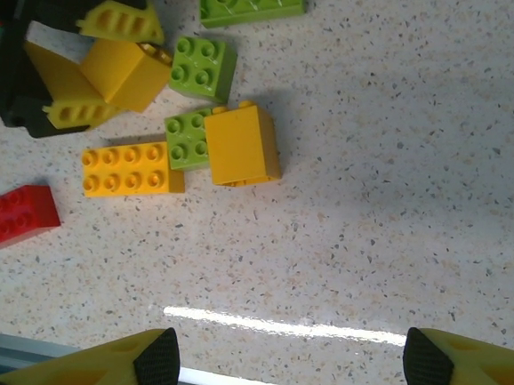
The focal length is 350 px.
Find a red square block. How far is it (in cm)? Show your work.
Position in the image: (28, 212)
Edge pixels: (14, 190), (31, 236)
Size in pixels = sqrt((31 - 14)**2 + (236 - 190)**2) = 49 px
Actual size ~ 3.4 cm
Depth = focal length * actual size / size in pixels = 350 * 3.4 / 49 = 24.3 cm
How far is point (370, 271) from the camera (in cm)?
20.5
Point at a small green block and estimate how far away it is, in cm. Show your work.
Position in the image: (202, 73)
Edge pixels: (173, 62), (233, 75)
Size in pixels = sqrt((233 - 173)**2 + (75 - 62)**2) = 61 px
Actual size ~ 3.5 cm
Depth = focal length * actual size / size in pixels = 350 * 3.5 / 61 = 20.1 cm
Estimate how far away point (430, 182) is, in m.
0.195
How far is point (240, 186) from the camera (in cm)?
22.1
